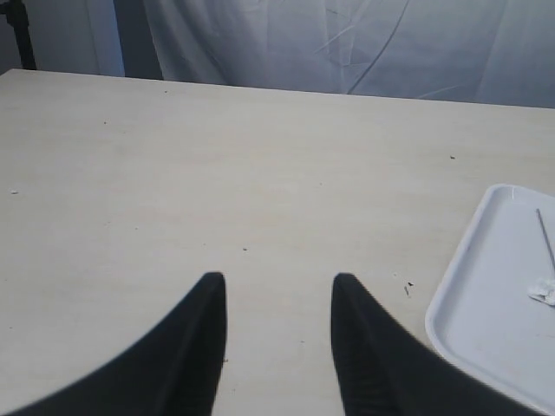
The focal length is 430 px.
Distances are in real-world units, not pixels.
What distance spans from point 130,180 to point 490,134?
39.7 centimetres

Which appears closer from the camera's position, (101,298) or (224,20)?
(101,298)

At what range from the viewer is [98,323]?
0.880ft

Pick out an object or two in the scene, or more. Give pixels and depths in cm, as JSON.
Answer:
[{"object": "tray", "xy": [460, 295], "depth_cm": 31.9}]

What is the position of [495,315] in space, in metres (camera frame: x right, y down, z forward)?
(0.158, 0.091, 0.310)

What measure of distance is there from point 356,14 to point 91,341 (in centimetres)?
54.2

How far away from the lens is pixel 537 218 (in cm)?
38.1

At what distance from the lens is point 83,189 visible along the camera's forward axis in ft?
1.226

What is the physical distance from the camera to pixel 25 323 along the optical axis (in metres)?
0.266

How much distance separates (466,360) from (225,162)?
10.27 inches

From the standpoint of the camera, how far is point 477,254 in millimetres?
347

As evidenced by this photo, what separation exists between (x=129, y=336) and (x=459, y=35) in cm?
58.8

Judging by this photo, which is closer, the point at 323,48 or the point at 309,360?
the point at 309,360

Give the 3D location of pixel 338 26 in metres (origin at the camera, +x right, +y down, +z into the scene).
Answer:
(0.091, -0.236, 0.625)

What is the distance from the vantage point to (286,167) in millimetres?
417

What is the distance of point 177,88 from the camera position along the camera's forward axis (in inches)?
21.71

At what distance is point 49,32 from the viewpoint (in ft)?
2.289

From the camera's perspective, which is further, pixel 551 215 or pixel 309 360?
pixel 551 215
